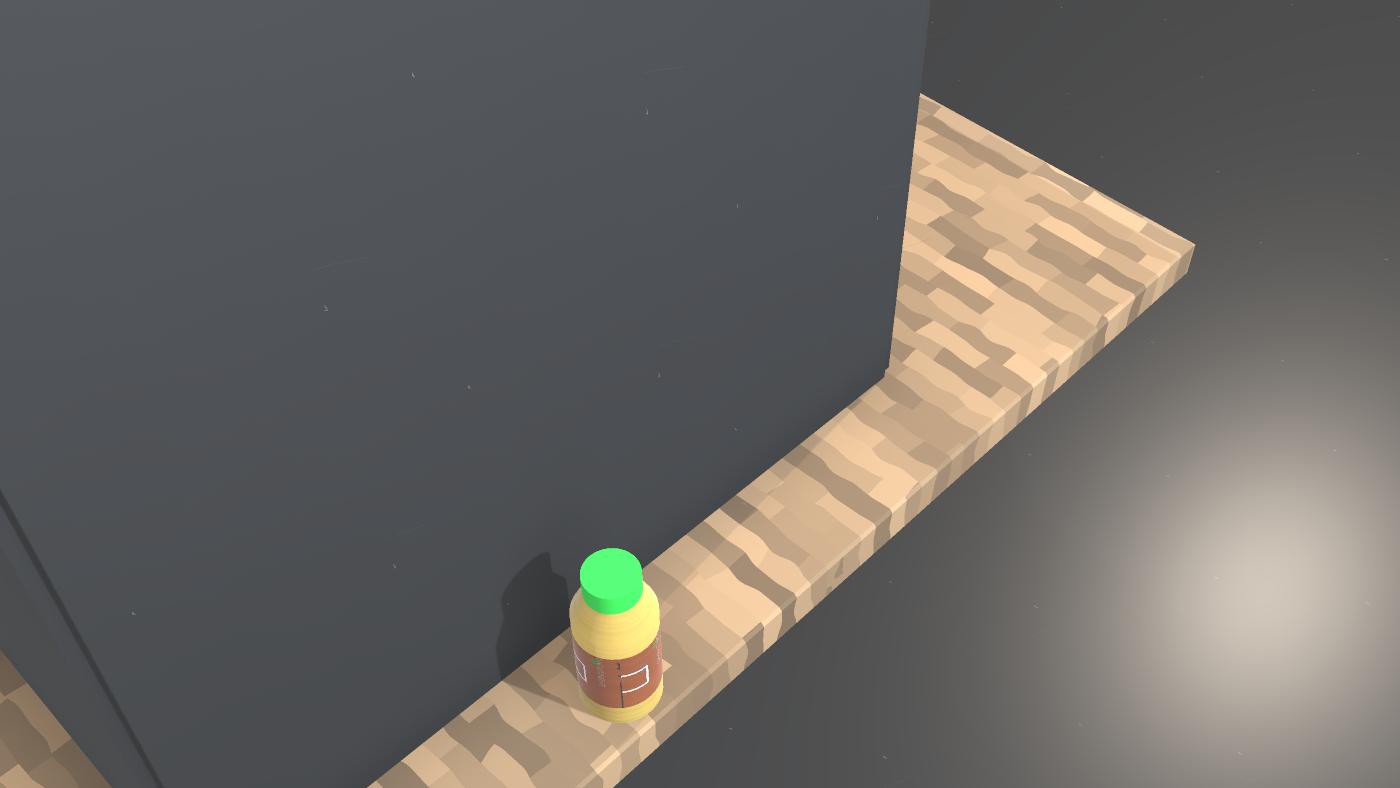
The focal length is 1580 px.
[INFO] depth diff the bottle at <616, 638> - pixel <213, 7>: 28.6 centimetres
[INFO] viewer distance to pixel <937, 7>: 253.8 centimetres
[INFO] d(the bottle at <616, 638>, pixel <121, 127>): 37.5 centimetres
[INFO] pixel <1339, 298> depth: 209.0 centimetres
